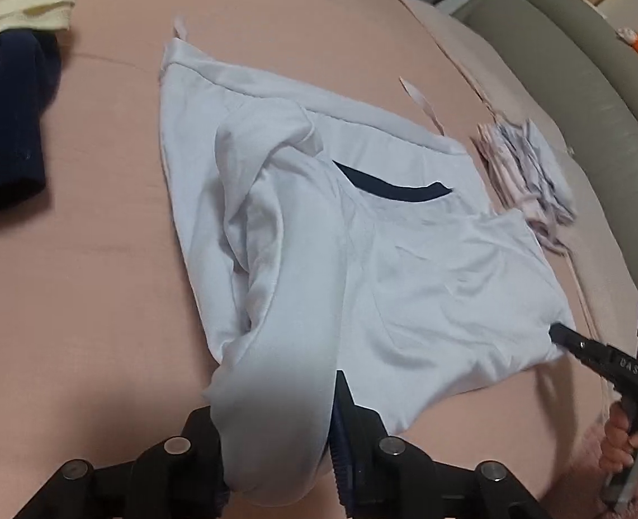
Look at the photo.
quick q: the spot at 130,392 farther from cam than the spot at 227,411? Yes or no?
yes
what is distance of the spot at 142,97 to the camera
21.9 cm
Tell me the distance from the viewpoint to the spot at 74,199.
16.1 cm
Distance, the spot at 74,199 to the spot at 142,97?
10.6 cm
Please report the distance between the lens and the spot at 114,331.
14.6 cm
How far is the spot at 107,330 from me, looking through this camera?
14.4 cm
